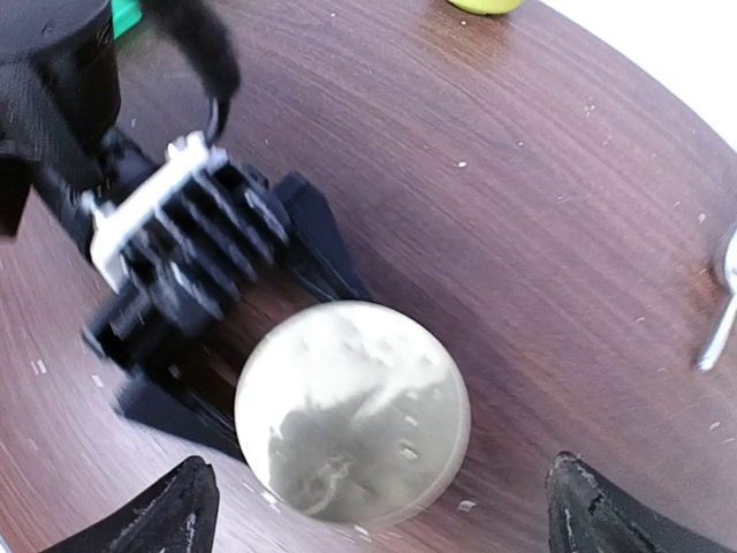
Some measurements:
the lid forward offset from the jaw tips along the gripper's pointing direction:
3.8 cm
